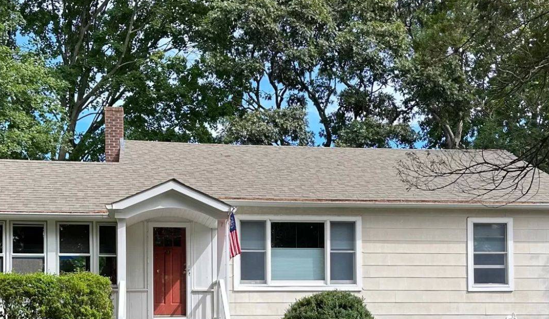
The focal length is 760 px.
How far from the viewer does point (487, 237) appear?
1631 cm

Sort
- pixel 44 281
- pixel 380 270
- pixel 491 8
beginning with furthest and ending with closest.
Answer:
pixel 380 270, pixel 44 281, pixel 491 8

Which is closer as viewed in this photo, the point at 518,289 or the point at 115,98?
the point at 518,289

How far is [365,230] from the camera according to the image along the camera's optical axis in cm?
1576

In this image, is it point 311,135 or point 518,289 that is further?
point 311,135

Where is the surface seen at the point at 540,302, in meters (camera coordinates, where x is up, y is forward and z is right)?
(-3.04, 16.22, 5.64)

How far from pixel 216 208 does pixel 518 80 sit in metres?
6.31

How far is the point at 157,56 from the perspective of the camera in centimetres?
2981

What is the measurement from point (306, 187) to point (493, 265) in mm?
4304

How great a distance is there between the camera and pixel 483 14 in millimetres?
8957

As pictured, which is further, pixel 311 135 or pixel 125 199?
pixel 311 135

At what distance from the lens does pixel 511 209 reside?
53.6ft

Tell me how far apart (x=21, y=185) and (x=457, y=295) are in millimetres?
9312

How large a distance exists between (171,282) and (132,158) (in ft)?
12.7

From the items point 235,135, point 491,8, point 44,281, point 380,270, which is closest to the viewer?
point 491,8

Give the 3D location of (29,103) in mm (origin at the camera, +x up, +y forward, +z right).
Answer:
(1826, 24687, -8027)

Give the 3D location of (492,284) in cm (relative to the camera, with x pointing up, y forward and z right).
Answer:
(-266, 1614, 461)

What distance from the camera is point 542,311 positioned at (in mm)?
16198

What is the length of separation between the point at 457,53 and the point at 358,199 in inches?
272

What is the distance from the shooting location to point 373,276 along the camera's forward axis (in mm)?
15629

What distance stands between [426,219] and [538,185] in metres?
2.51

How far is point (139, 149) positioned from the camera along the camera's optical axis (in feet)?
59.1

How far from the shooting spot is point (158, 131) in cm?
2981
